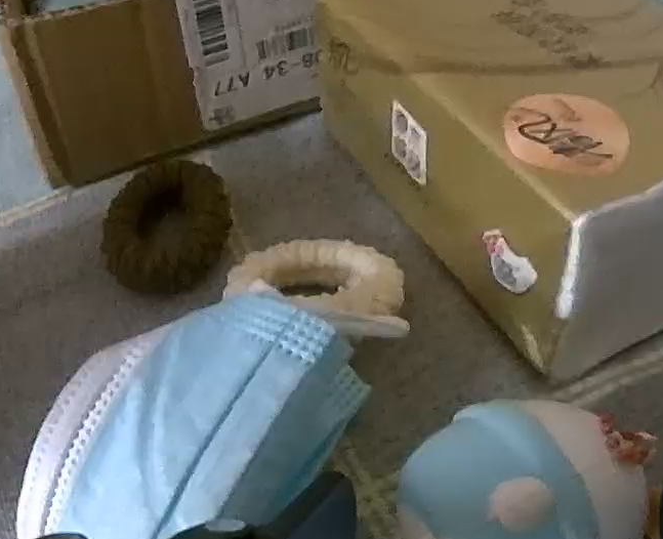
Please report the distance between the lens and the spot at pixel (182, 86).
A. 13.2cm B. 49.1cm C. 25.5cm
C
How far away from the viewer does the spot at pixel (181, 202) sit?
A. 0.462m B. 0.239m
B
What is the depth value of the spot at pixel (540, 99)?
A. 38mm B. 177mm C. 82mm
B
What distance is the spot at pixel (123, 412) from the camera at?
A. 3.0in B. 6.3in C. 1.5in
B
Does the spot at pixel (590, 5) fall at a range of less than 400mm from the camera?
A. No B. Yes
B
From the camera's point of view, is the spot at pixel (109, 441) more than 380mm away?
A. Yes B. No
B
